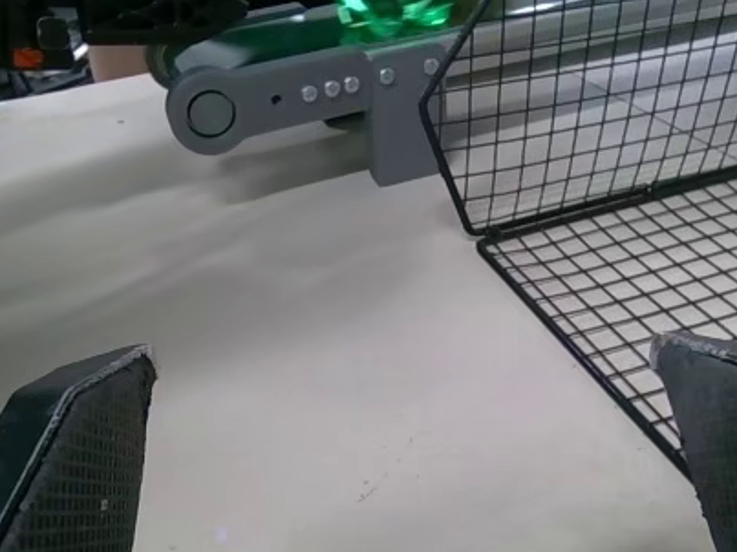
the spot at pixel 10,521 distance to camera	59 mm.
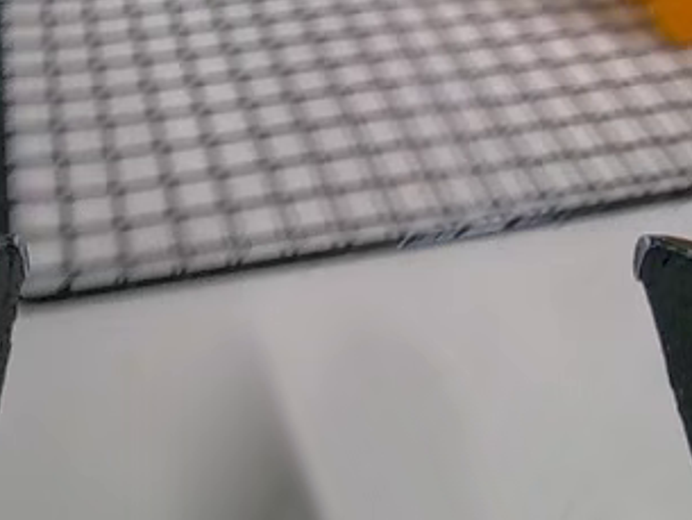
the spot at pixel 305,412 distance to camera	179 mm.
